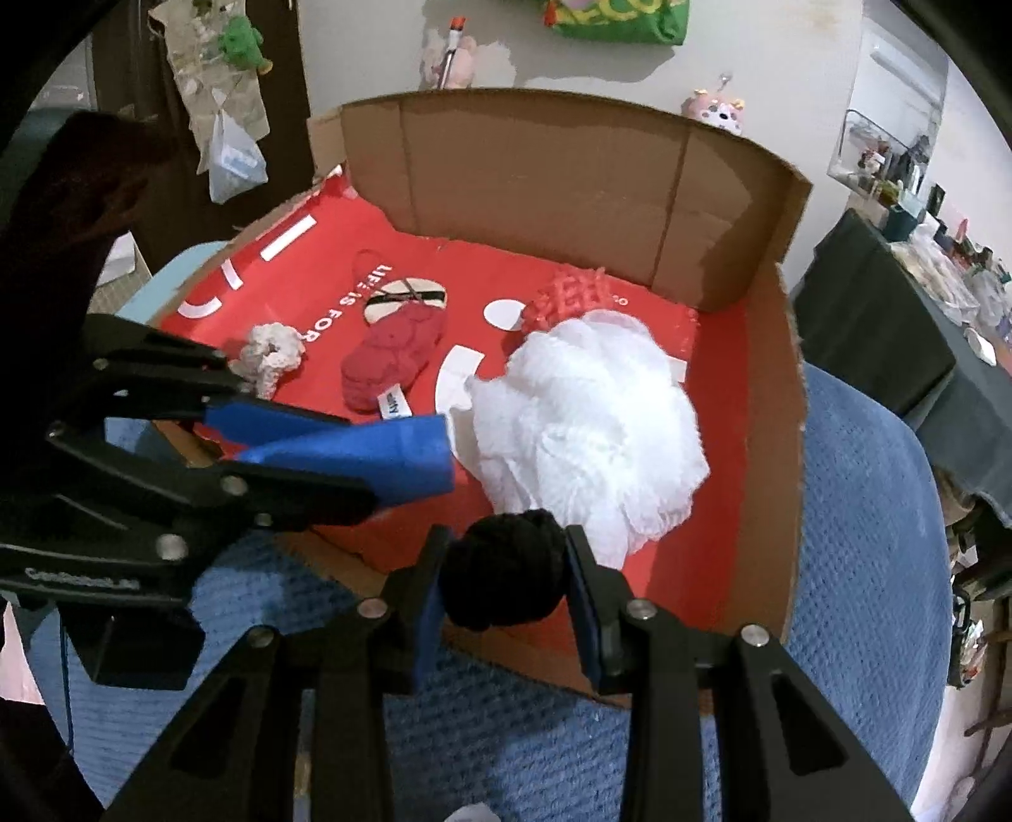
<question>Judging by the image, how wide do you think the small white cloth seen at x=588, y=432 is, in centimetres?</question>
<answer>Around 8.4 centimetres.</answer>
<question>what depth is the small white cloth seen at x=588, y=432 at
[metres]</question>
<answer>Around 0.122 metres.</answer>
